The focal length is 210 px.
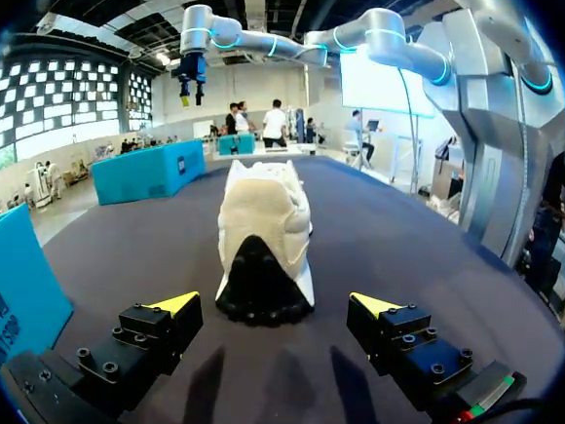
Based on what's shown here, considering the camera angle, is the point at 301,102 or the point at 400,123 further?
the point at 301,102

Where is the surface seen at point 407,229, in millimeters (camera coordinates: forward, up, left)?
(315, -29, -221)

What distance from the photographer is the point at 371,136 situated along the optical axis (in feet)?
12.356

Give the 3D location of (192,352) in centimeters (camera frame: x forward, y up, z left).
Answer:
(12.7, -11.3, 7.2)

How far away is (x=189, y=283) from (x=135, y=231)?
8.34 inches

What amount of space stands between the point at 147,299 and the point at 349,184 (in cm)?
55.0

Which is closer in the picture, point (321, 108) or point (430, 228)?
point (430, 228)

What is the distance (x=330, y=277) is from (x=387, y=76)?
2237 mm

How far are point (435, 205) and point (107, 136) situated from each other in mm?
7751

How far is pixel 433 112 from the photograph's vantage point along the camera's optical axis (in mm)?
1519

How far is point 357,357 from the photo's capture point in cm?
12.4

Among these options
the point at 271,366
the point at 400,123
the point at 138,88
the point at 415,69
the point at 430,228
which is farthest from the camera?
the point at 138,88

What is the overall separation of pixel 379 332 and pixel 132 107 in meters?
7.390

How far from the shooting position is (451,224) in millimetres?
326

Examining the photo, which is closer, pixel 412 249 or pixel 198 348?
pixel 198 348

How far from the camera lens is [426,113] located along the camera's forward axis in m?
1.557

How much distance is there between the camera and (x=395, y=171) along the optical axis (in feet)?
9.955

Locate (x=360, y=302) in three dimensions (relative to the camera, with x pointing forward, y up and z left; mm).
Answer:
(94, -47, -41)

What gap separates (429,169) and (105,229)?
3.918 m

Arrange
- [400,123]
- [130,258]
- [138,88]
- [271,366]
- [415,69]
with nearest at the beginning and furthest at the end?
[271,366] → [130,258] → [415,69] → [400,123] → [138,88]

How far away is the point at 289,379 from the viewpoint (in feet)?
0.364

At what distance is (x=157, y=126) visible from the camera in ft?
18.203

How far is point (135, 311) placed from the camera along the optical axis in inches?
2.51
